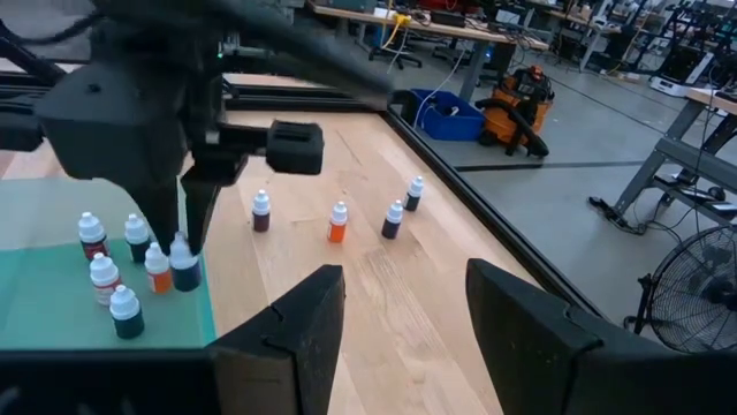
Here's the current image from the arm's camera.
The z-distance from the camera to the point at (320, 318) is 0.07 m.
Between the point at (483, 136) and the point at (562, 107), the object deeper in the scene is the point at (562, 107).
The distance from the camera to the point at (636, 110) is 4.70 m.
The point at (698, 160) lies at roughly 2.11 m from the camera.
